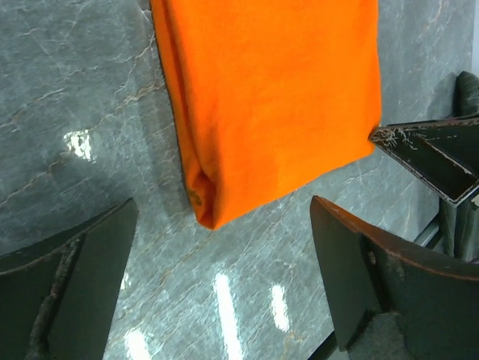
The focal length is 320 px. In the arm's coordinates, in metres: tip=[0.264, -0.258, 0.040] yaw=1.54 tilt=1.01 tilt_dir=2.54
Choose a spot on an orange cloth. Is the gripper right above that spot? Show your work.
Orange cloth: at (270, 57)
Spot straight below the gripper: (197, 201)
Gap right in the picture ≈ 0.043 m
Gap up in the picture ≈ 0.077 m
Picture right, in the arm's axes = (cos(yaw), sin(yaw)) = (cos(1.54), sin(1.54)) = (0.031, 1.000)
Picture up, in the arm's axes = (-sin(yaw), cos(yaw)) = (-1.000, 0.031)
Move = gap right × picture right + gap up × picture up = 0.043 × (0.031, 1.000) + 0.077 × (-1.000, 0.031) = (-0.076, 0.045) m
Goal = tip + move = (0.264, -0.258) + (-0.076, 0.045) = (0.188, -0.213) m
Length of the move = √((-0.076)² + 0.045²) = 0.088 m
Lined up (within 0.02 m)? 0.088 ≥ 0.02, so no
